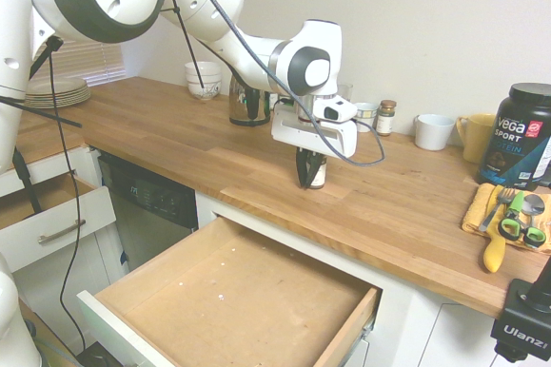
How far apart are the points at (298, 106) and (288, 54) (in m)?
0.141
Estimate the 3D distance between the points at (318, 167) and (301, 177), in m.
0.048
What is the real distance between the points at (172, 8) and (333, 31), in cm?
34.2
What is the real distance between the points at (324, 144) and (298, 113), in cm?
8.6
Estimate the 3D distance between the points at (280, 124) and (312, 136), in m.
0.088
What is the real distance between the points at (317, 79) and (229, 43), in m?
0.167
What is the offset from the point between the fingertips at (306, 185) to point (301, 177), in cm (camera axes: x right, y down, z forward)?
-1.5, -1.9, -1.2
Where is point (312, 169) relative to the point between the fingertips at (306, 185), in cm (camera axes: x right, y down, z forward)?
0.6, -3.4, -4.2
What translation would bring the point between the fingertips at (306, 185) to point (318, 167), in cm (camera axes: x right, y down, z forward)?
1.9, -3.8, -3.8
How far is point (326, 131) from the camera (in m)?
0.760
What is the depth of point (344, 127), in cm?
72.0
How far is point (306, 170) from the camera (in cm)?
85.6
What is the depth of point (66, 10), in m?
0.327
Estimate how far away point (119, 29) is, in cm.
34.0
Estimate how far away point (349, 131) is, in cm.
72.7
